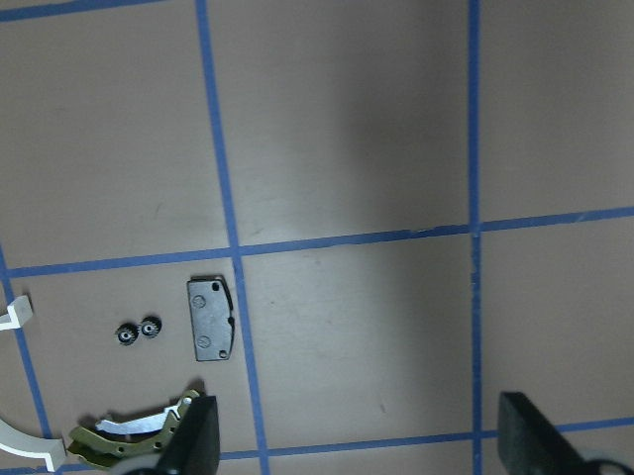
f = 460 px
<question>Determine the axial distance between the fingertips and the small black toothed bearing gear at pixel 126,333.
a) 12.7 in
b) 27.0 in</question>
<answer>a</answer>
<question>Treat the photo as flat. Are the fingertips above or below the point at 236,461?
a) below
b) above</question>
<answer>b</answer>
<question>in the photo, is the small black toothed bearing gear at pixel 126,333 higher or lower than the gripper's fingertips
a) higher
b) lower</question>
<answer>a</answer>
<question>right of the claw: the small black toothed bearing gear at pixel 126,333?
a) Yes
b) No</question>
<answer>b</answer>
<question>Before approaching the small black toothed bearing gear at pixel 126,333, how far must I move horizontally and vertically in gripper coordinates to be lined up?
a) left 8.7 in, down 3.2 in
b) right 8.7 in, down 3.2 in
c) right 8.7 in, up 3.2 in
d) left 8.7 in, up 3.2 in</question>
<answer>a</answer>
